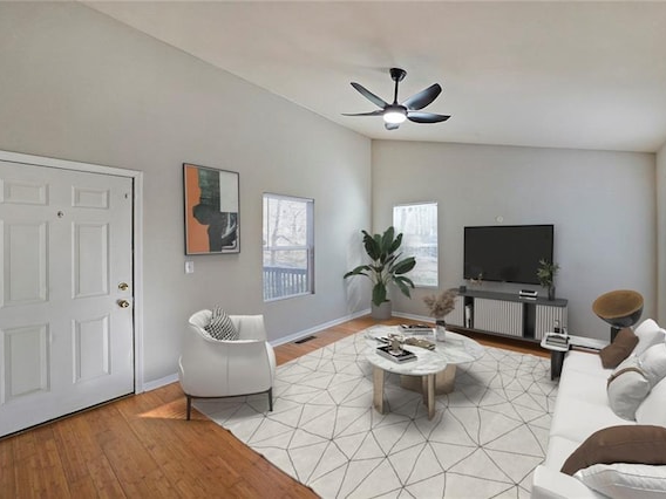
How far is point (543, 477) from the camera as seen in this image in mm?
1310

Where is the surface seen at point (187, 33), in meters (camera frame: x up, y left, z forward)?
(1.94, 1.31, 3.02)

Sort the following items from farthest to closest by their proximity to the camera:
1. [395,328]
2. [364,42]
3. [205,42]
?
[395,328]
[205,42]
[364,42]

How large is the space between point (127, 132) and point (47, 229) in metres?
1.05

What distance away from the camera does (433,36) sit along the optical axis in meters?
2.30

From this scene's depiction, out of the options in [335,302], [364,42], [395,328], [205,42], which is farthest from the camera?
[335,302]

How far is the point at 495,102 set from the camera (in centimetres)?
321

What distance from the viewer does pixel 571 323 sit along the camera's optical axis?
4.55 metres

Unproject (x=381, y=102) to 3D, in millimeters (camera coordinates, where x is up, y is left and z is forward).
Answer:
(1280, -423, 2929)

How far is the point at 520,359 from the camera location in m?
3.92

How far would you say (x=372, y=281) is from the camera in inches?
245

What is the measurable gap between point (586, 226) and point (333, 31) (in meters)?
4.03

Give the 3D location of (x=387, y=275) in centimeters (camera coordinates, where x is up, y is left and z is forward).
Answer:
(-47, -97, 597)

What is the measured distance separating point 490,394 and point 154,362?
125 inches

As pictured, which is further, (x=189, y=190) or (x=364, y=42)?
(x=189, y=190)

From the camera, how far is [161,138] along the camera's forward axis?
3.27 meters

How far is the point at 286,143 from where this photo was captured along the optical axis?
14.9 feet

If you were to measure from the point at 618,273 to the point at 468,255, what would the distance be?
1.79 m

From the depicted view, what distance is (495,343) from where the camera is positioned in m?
4.57

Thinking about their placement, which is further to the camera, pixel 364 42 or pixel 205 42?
pixel 205 42

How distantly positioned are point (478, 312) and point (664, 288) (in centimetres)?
197

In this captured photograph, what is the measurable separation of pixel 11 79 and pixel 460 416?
4.21 metres

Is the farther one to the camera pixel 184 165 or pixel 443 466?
pixel 184 165
